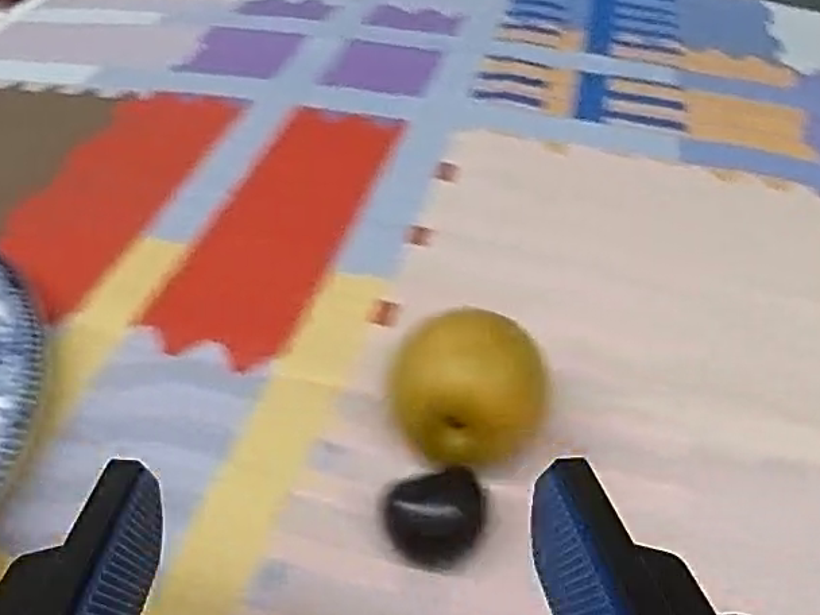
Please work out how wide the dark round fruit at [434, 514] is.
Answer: 0.027 m
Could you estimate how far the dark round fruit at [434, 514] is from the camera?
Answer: 0.210 m
